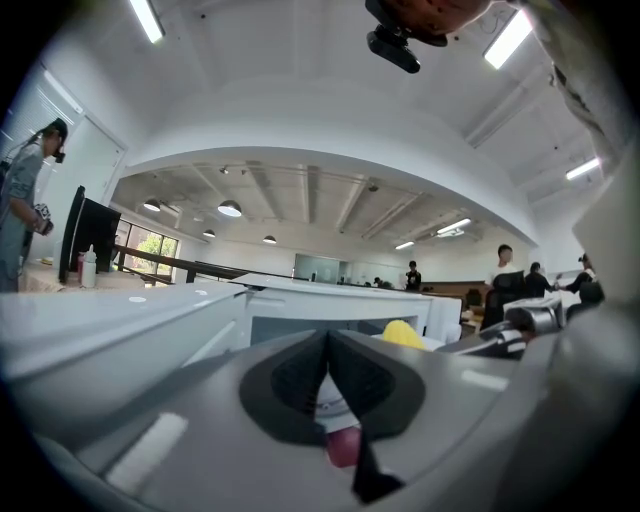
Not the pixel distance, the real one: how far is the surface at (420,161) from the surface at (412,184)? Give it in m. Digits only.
0.27
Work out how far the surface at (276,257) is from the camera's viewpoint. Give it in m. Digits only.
4.33
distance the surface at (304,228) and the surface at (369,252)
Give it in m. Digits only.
2.17
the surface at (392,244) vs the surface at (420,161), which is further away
surface at (392,244)
